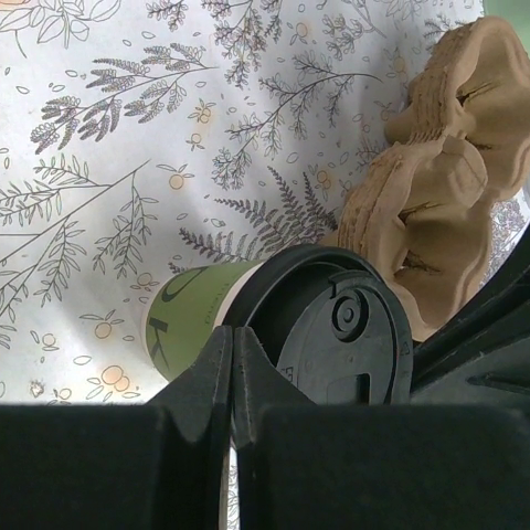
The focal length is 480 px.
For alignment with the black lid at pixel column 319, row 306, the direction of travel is right.
